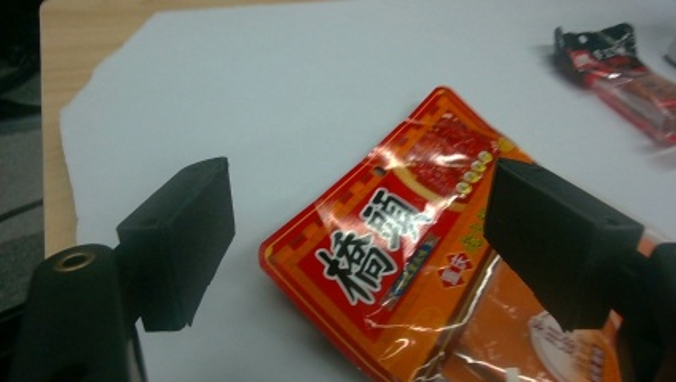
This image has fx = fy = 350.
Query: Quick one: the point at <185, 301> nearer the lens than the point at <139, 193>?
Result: Yes.
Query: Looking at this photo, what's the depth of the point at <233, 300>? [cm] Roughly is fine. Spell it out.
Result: Fifteen centimetres.
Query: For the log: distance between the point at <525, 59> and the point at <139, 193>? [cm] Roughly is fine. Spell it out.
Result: Thirty-four centimetres.
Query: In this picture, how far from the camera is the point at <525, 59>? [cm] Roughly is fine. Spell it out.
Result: Thirty-three centimetres.
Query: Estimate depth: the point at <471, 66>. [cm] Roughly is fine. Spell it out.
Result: Thirty-one centimetres.
